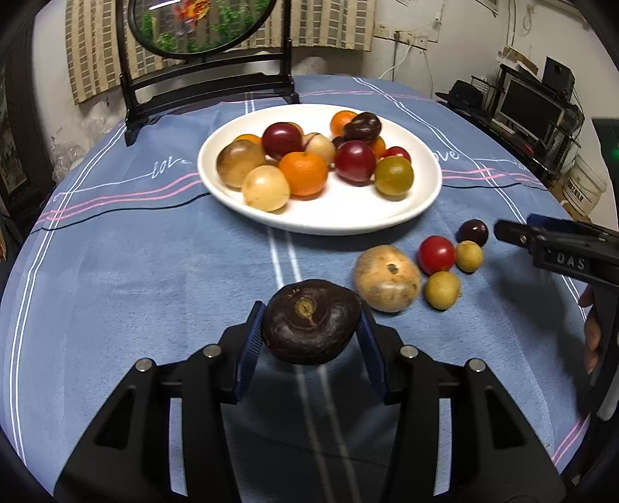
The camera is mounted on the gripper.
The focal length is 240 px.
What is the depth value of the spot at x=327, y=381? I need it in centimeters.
About 11.9 cm
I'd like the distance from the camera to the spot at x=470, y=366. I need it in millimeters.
About 61 mm
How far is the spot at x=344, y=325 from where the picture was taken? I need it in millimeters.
About 100 mm
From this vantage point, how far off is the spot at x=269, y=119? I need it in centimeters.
About 29.1 cm
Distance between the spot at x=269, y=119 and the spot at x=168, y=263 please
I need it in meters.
About 0.233 m
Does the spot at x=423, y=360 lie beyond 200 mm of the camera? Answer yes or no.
No
